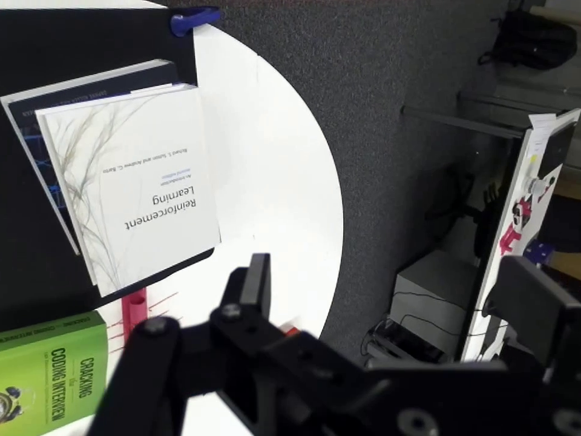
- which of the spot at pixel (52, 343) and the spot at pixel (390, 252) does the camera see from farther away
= spot at pixel (390, 252)
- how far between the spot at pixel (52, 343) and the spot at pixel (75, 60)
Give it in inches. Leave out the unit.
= 15.3
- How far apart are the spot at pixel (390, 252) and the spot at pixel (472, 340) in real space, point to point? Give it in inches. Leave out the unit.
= 29.5
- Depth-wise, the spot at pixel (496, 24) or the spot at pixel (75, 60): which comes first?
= spot at pixel (75, 60)
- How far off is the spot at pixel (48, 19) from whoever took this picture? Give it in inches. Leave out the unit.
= 19.6
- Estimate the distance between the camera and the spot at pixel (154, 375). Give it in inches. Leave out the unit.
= 3.6
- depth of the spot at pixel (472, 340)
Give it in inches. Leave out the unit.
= 99.1
